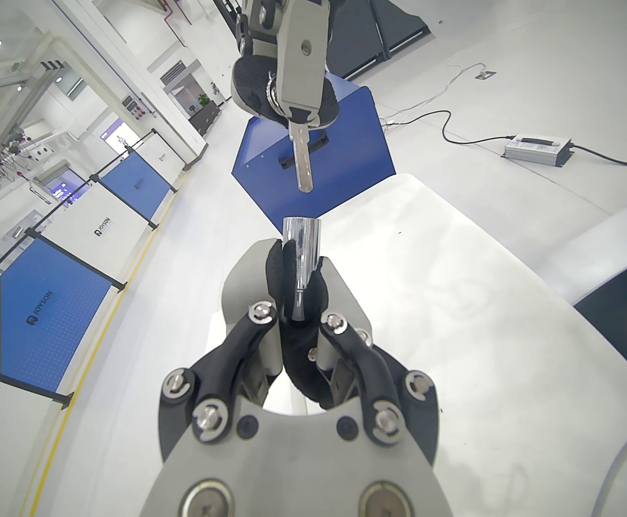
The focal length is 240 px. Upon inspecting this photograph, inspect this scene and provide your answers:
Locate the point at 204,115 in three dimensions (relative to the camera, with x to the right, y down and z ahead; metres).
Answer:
(-2.589, -3.968, 6.158)

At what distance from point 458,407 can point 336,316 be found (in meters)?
0.298

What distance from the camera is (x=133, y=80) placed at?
13.743 ft

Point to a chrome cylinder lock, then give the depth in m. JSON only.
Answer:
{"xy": [302, 254], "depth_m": 0.116}

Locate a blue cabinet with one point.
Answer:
(314,160)

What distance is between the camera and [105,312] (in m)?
2.774

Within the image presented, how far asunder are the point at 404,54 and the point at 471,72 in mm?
1696

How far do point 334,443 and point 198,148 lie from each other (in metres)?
7.072

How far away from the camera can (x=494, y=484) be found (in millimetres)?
213

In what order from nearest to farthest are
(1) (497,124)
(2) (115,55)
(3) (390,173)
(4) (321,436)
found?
(4) (321,436) → (3) (390,173) → (1) (497,124) → (2) (115,55)

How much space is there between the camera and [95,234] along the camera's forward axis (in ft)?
10.142

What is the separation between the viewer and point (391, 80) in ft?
8.877

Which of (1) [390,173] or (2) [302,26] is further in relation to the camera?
(1) [390,173]

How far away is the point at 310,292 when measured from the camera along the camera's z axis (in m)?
0.112

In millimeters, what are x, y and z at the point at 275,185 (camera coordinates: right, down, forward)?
(-74, -223, 678)

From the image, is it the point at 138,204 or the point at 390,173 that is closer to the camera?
the point at 390,173

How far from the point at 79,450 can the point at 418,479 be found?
259.9cm

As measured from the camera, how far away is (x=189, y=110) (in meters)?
6.014

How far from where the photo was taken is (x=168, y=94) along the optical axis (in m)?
5.473
